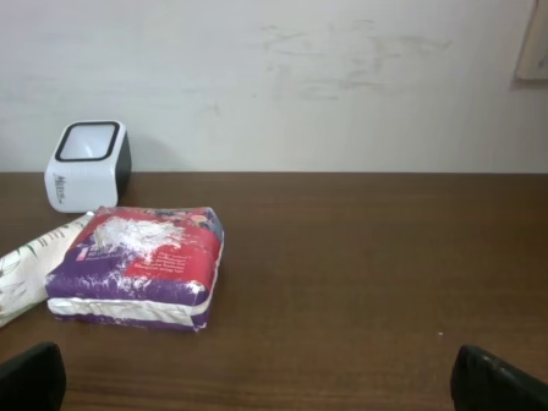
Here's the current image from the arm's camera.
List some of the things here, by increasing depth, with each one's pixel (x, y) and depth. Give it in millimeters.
- purple and red package: [137, 267], 319 mm
- white box-shaped device: [89, 169], 497 mm

